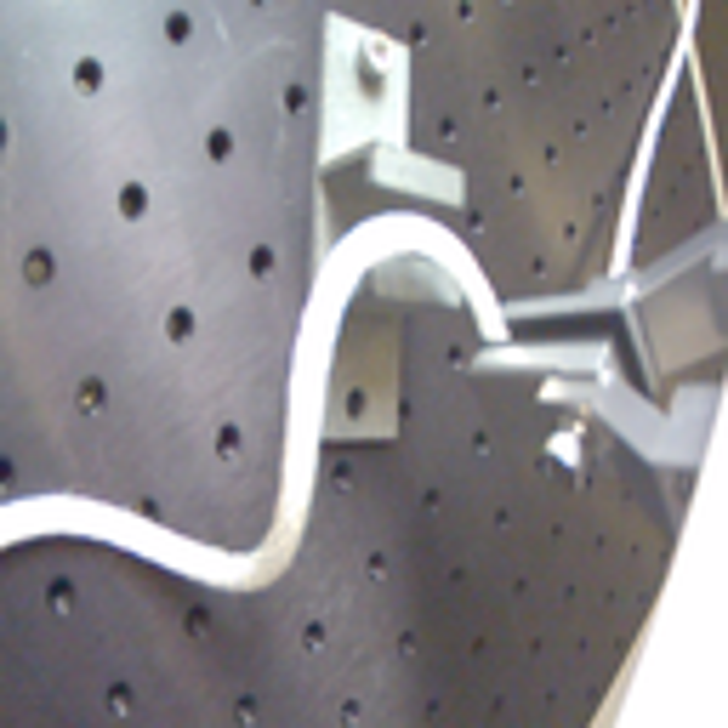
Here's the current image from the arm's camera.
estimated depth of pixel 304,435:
10.8 centimeters
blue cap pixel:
can't see any blue cap
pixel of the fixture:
383,127
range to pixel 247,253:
14.6 centimeters
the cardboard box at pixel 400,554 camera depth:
not found
